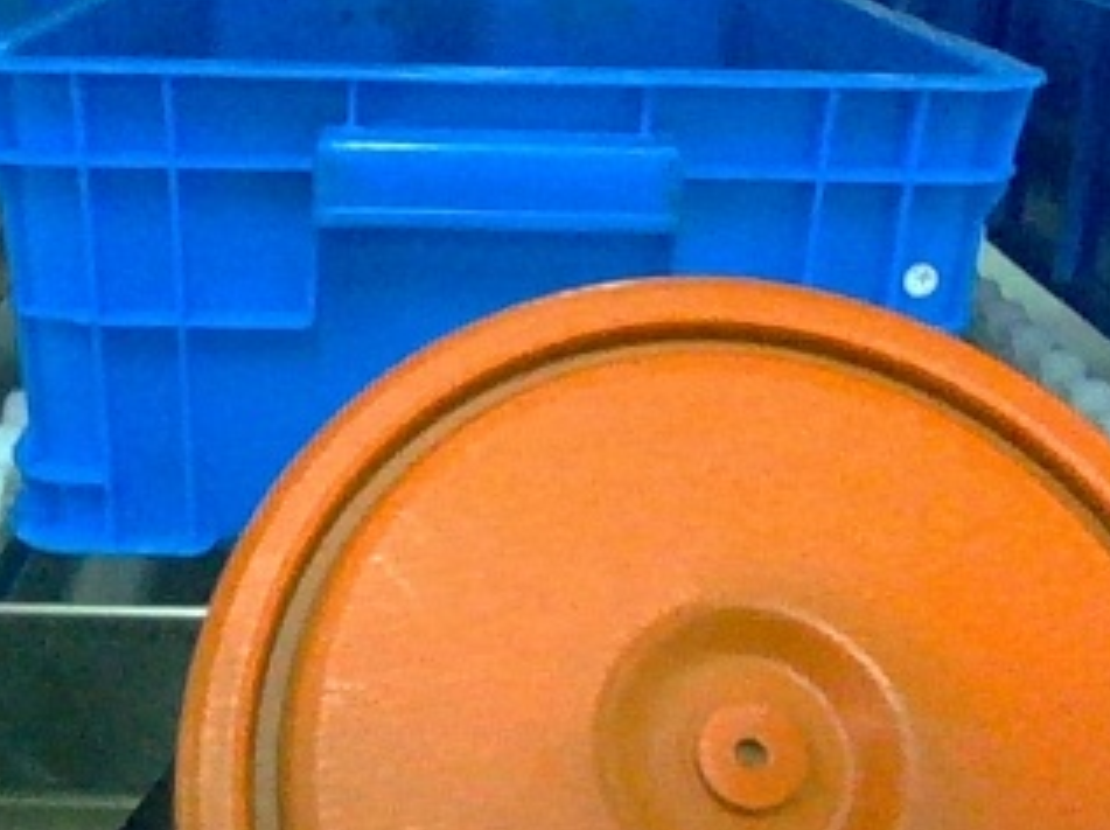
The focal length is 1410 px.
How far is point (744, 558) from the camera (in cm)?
6.5
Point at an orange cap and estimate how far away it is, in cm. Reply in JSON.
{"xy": [740, 765], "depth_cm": 6.3}
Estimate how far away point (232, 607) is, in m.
0.07
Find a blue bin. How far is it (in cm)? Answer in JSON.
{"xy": [281, 159], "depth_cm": 39.9}
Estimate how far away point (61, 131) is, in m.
0.40
